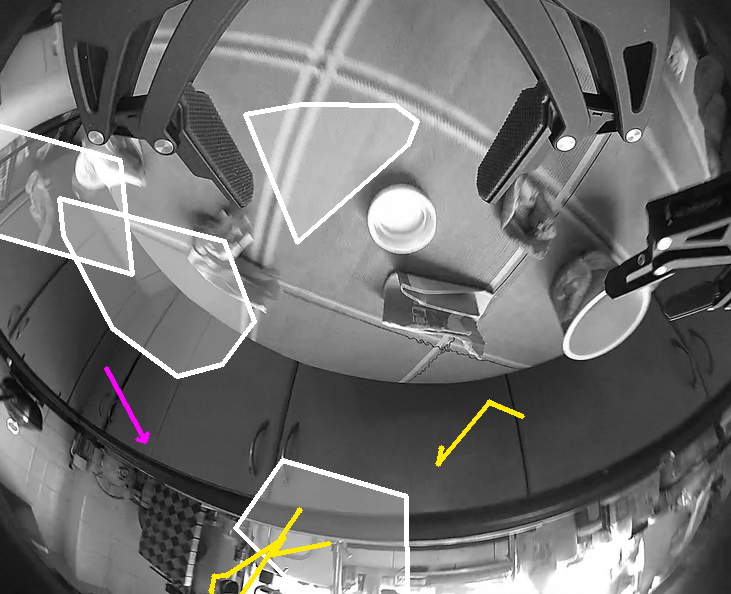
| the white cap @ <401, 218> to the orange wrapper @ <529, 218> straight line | 0.09 m. |
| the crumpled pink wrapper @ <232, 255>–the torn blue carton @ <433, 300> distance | 0.14 m. |
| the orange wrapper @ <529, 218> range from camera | 0.16 m. |
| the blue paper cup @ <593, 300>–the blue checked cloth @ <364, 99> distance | 0.18 m. |
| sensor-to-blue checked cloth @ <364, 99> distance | 0.13 m. |
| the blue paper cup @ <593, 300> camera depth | 0.14 m. |
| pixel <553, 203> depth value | 0.15 m. |
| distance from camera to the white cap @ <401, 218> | 0.17 m. |
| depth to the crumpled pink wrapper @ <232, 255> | 0.17 m. |
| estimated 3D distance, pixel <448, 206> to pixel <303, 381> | 0.43 m. |
